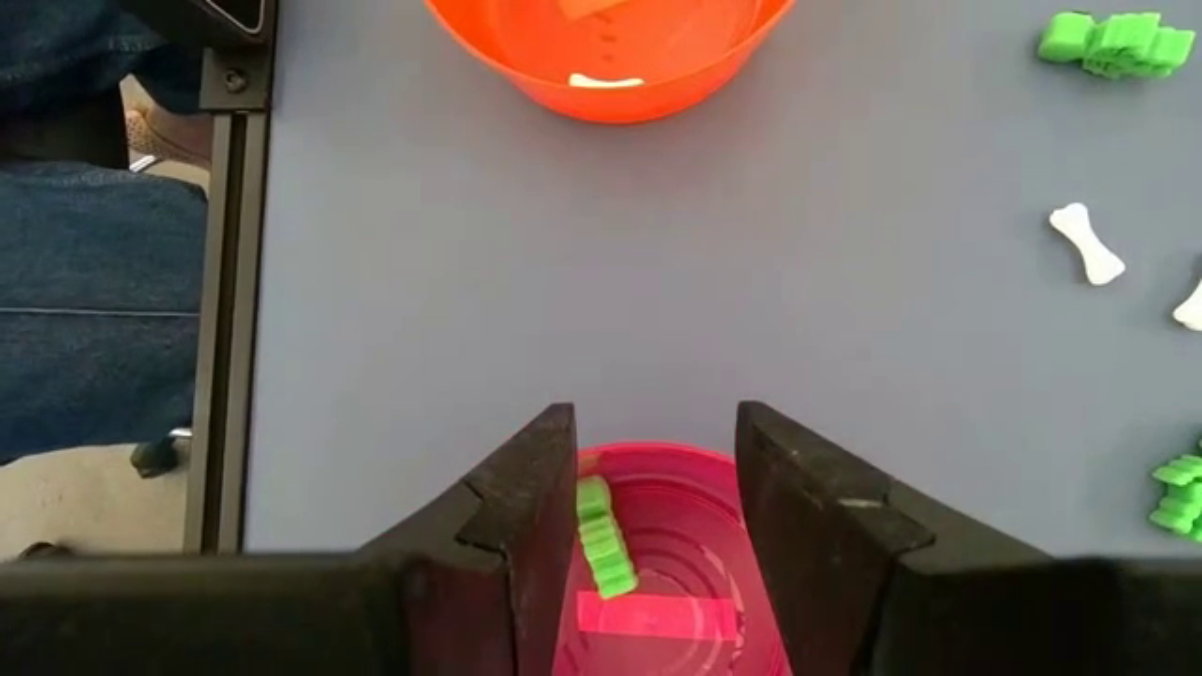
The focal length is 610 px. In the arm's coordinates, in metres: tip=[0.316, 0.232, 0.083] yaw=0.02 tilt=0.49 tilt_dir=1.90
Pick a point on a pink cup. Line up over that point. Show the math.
Pink cup: at (669, 545)
Spot straight below the gripper: (674, 421)
Gap right in the picture: about -0.002 m
Gap up in the picture: about -0.038 m
Picture right, in the arm's axes = (cos(yaw), sin(yaw)) = (cos(0.02), sin(0.02)) = (1.000, 0.020)
Picture up, in the arm's axes = (-sin(yaw), cos(yaw)) = (-0.020, 1.000)
Move = gap right * picture right + gap up * picture up = -0.002 * (1.000, 0.020) + (-0.038) * (-0.020, 1.000) = (-0.001, -0.038) m
New position = tip + move = (0.316, 0.232) + (-0.001, -0.038) = (0.315, 0.194) m
Length of the move = sqrt((-0.001)^2 + (-0.038)^2) = 0.038 m
Lined up before the move (within 0.02 m)? 0.038 >= 0.02, so no
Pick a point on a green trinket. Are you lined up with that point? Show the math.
Green trinket: at (600, 536)
Spot straight below the gripper: (674, 421)
Gap right in the picture: about -0.020 m
Gap up in the picture: about -0.033 m
Picture right, in the arm's axes = (cos(yaw), sin(yaw)) = (cos(0.02), sin(0.02)) = (1.000, 0.020)
Picture up, in the arm's axes = (-sin(yaw), cos(yaw)) = (-0.020, 1.000)
Move = gap right * picture right + gap up * picture up = -0.020 * (1.000, 0.020) + (-0.033) * (-0.020, 1.000) = (-0.019, -0.033) m
New position = tip + move = (0.316, 0.232) + (-0.019, -0.033) = (0.297, 0.199) m
Length of the move = sqrt((-0.019)^2 + (-0.033)^2) = 0.038 m
Lined up (within 0.02 m)? 0.038 >= 0.02, so no
